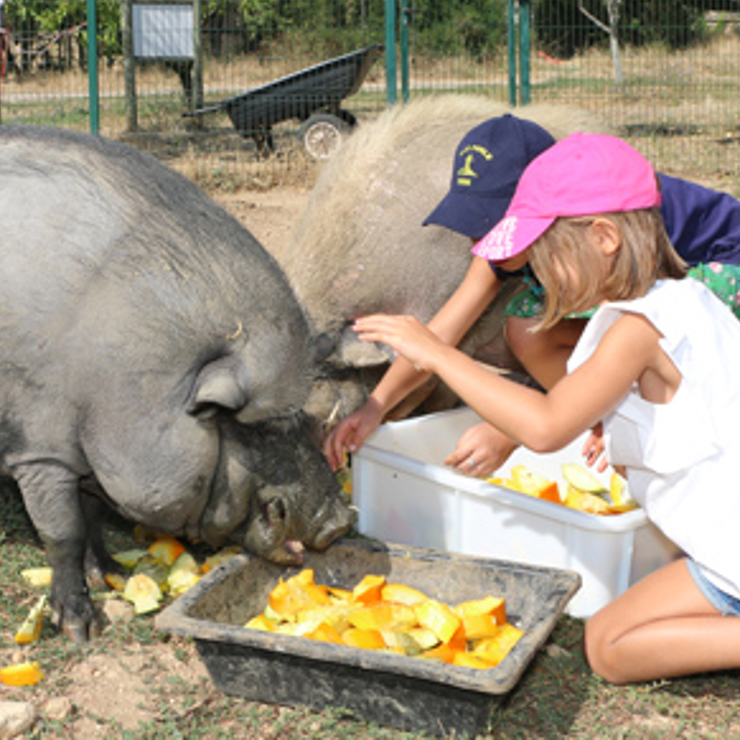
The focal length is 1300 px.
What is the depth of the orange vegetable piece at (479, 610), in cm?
303.1
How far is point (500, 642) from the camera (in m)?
2.94
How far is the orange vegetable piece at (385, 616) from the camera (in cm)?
301.2
